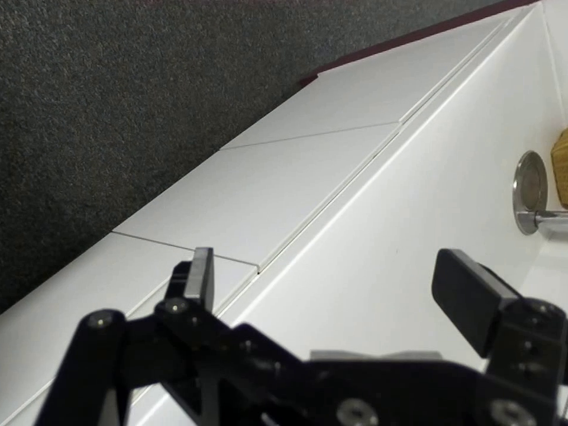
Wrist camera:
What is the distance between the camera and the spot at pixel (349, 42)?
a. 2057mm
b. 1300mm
a. 2057mm
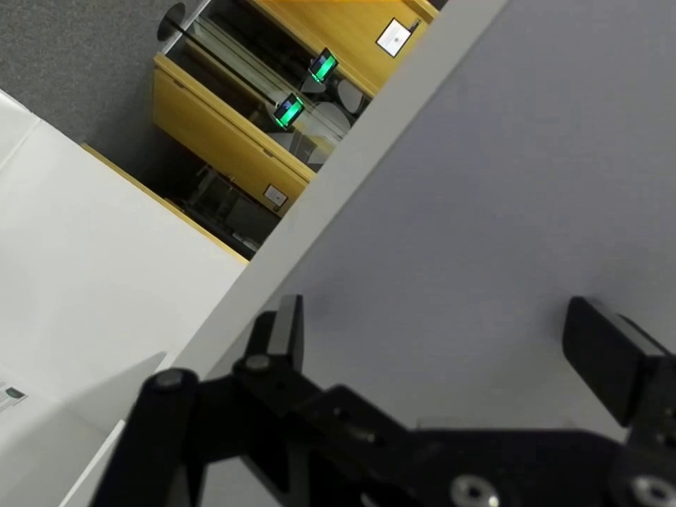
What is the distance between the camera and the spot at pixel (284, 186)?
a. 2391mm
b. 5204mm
b. 5204mm
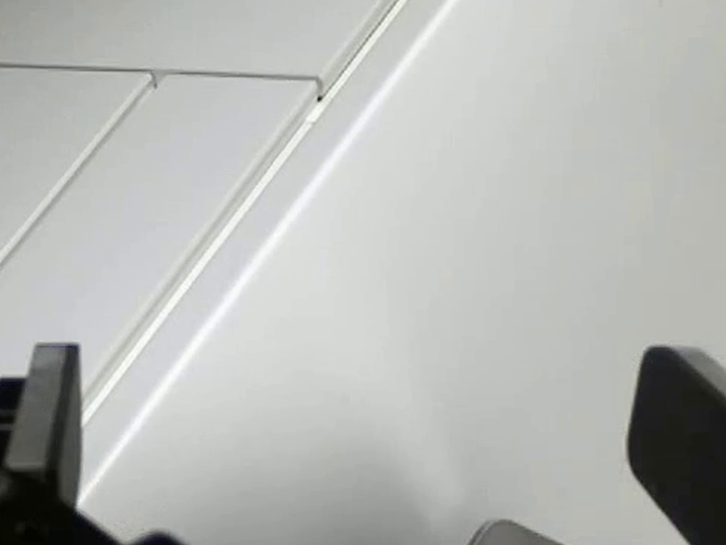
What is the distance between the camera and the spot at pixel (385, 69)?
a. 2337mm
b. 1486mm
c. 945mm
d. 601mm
d. 601mm
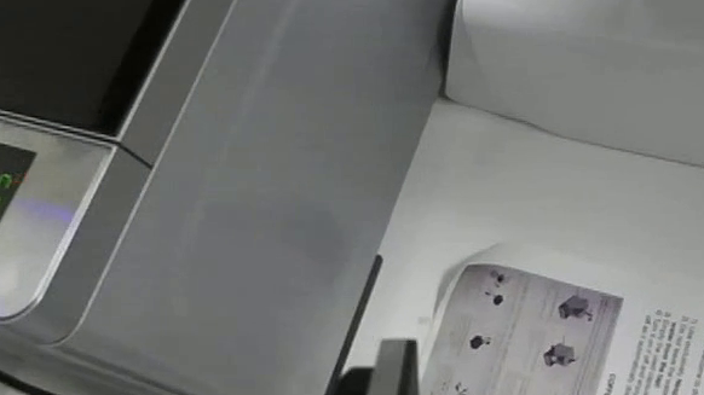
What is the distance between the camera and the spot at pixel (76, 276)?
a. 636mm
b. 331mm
b. 331mm
